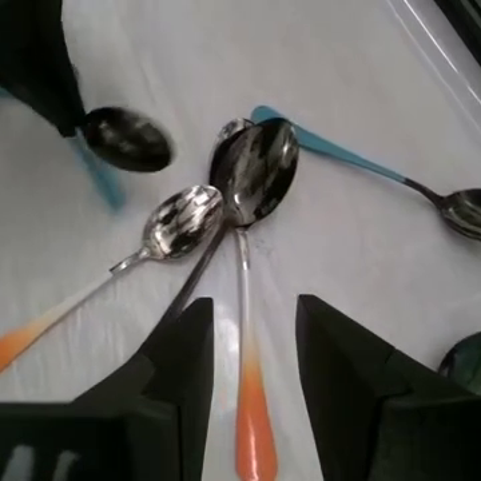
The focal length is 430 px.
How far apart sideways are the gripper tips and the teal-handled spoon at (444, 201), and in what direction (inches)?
right by 5.6
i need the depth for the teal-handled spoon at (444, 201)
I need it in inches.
11.1
